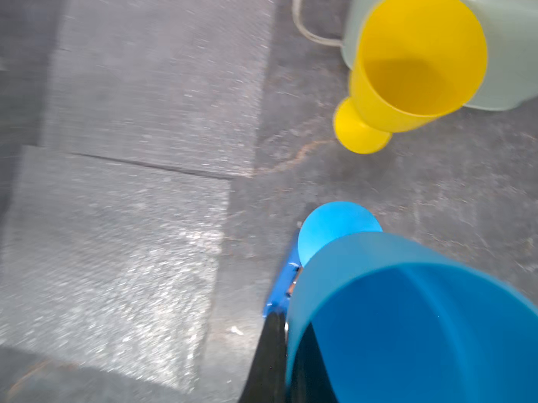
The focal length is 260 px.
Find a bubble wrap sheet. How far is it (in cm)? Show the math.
Pixel: (112, 237)
Opposite edges: (1, 244), (212, 287)
Span in pixels = √((212 - 1)² + (287 - 244)²) = 215 px
True span ≈ 30.1 cm
Depth = focal length · true span / span in pixels = 260 · 30.1 / 215 = 36.4 cm
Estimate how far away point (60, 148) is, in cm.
35.6
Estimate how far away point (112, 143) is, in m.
0.35
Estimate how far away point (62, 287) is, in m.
0.35
